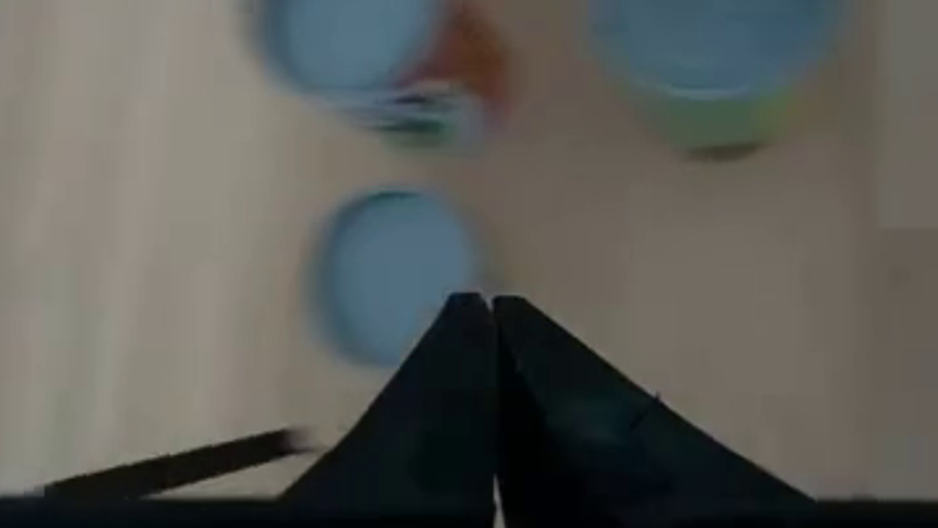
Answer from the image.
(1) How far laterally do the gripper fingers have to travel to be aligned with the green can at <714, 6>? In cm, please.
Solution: Right: 6.6 cm
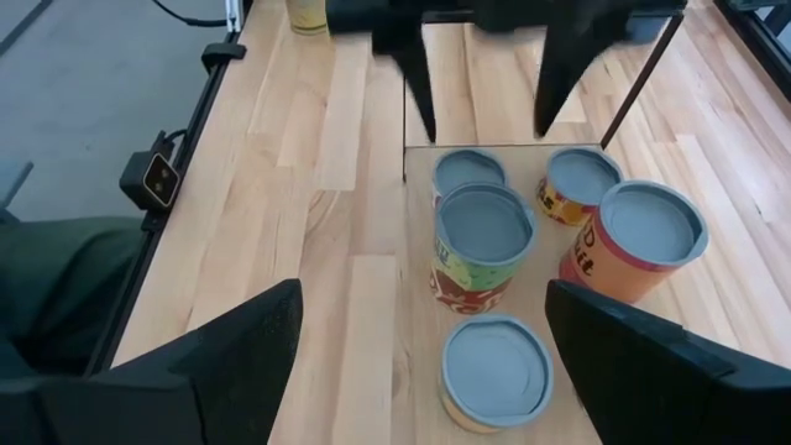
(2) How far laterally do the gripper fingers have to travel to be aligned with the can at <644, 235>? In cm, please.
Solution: Right: 15.0 cm
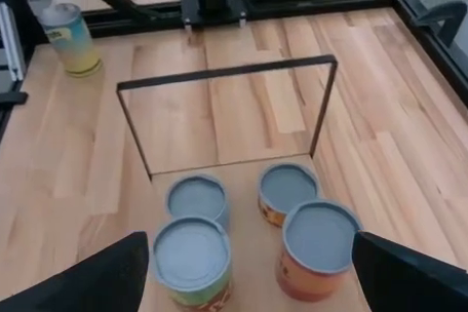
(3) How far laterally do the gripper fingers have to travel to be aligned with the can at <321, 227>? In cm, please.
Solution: Right: 6.9 cm
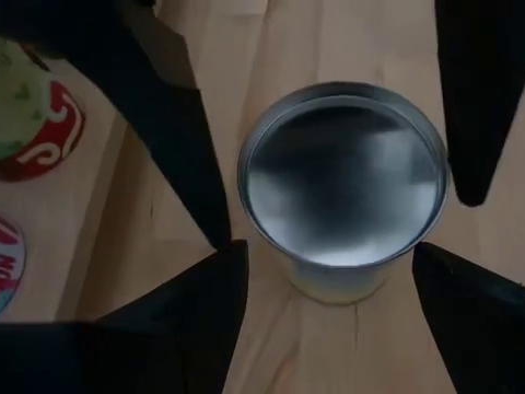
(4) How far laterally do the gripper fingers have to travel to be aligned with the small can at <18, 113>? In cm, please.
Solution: Left: 14.0 cm
